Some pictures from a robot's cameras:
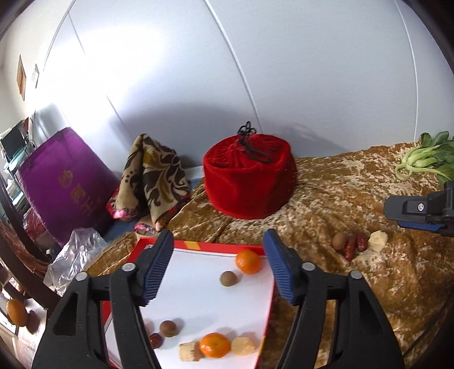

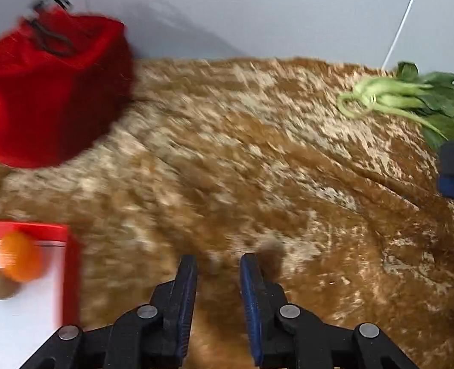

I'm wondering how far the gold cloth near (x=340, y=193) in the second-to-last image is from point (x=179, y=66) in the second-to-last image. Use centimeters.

Approx. 39 cm

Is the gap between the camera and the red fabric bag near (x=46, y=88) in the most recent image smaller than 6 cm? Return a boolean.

False

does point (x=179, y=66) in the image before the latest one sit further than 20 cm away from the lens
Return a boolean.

True

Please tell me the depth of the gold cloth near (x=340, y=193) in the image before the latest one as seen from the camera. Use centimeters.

Approx. 23 cm

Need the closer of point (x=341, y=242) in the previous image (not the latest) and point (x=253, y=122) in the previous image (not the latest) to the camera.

Point (x=341, y=242) in the previous image (not the latest)

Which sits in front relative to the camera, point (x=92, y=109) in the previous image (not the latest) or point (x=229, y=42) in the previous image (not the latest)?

Point (x=229, y=42) in the previous image (not the latest)

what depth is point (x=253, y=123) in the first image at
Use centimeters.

Approx. 34 cm

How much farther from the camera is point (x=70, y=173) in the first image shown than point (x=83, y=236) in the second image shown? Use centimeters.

15 cm

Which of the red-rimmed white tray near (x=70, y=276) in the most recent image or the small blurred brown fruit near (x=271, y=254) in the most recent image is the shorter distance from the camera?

The red-rimmed white tray

